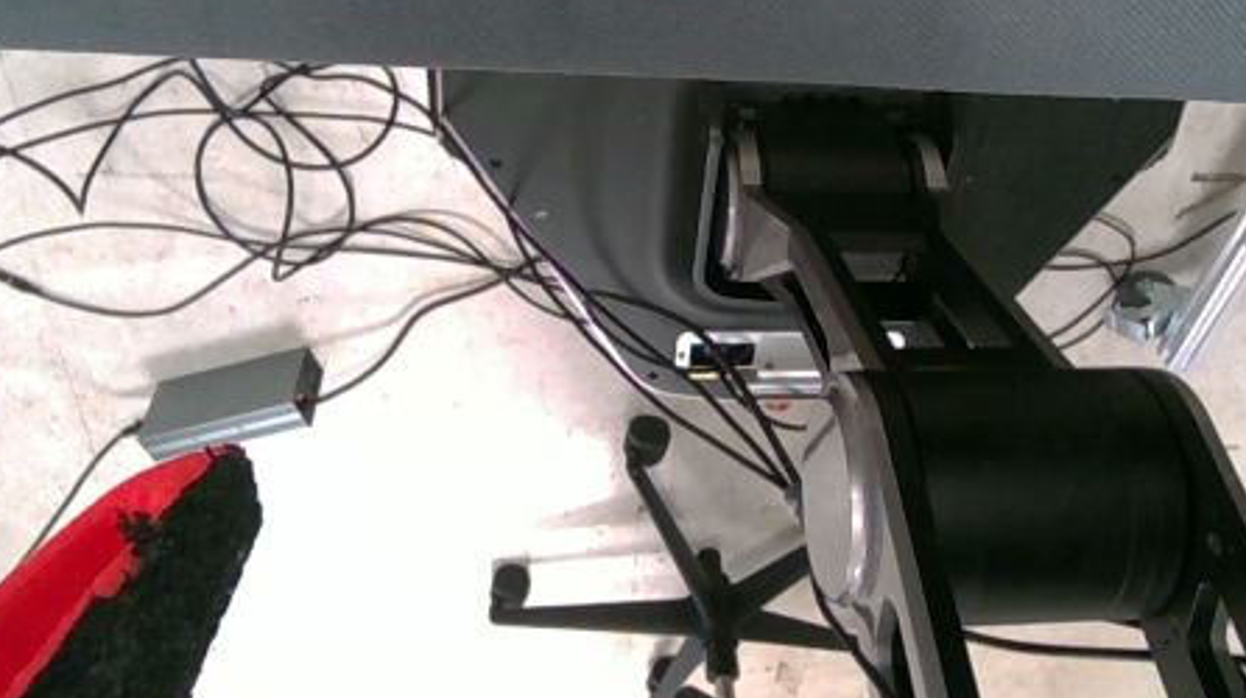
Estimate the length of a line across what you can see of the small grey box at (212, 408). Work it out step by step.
Actual size: about 22.2 cm
Edges: (142, 425), (319, 383)
Size in pixels = sqrt((319 - 142)^2 + (425 - 383)^2) = 182 px
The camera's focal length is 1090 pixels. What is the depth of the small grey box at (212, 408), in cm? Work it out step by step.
Depth = focal length * actual size / size in pixels = 1090 * 22.2 / 182 = 133.0 cm
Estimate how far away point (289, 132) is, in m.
1.17
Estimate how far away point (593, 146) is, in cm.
86.3
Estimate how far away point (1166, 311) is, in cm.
138.2
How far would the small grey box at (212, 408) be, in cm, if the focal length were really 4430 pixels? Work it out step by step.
Depth = focal length * actual size / size in pixels = 4430 * 22.2 / 182 = 540.4 cm
